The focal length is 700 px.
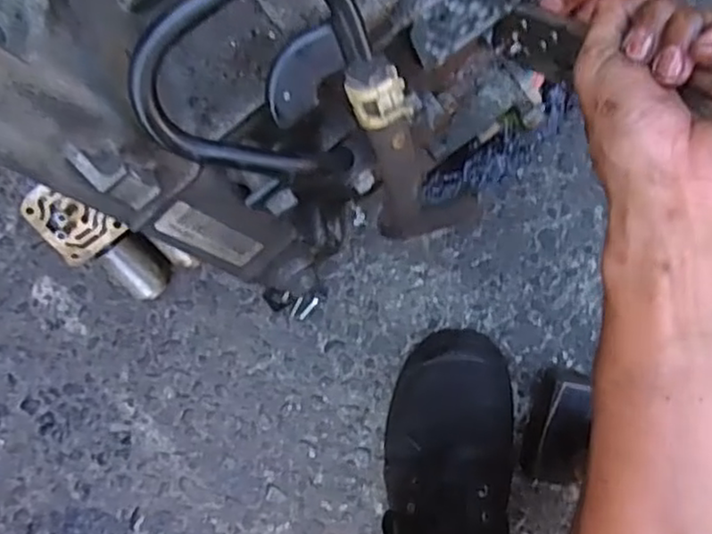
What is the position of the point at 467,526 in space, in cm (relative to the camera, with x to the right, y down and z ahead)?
(8.5, 19.6, 51.6)

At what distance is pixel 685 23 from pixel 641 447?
17.2 cm

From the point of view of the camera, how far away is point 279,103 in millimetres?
264

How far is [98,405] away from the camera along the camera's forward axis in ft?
2.23

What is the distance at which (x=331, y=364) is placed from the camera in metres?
0.63

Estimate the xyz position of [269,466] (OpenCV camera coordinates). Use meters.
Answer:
(-0.076, 0.183, 0.650)

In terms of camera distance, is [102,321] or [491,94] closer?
[491,94]

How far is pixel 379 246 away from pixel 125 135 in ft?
1.22

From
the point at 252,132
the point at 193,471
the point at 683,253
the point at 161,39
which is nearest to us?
the point at 161,39

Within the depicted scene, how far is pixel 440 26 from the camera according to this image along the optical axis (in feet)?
1.10

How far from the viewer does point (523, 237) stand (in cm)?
59.1

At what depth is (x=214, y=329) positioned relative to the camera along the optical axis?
0.65 metres

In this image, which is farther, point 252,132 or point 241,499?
point 241,499

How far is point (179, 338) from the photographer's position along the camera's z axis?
0.66 metres

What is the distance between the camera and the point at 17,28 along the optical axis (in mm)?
231

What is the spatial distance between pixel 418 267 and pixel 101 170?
38.5cm

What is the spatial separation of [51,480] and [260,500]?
199 mm

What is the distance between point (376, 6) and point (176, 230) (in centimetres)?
12.7

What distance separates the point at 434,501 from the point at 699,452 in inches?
12.28

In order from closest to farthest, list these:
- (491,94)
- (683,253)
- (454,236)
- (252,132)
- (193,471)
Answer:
(683,253) → (252,132) → (491,94) → (454,236) → (193,471)

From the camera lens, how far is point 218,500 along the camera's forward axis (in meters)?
0.66

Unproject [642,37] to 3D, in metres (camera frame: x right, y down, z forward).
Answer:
(0.126, -0.101, 0.293)
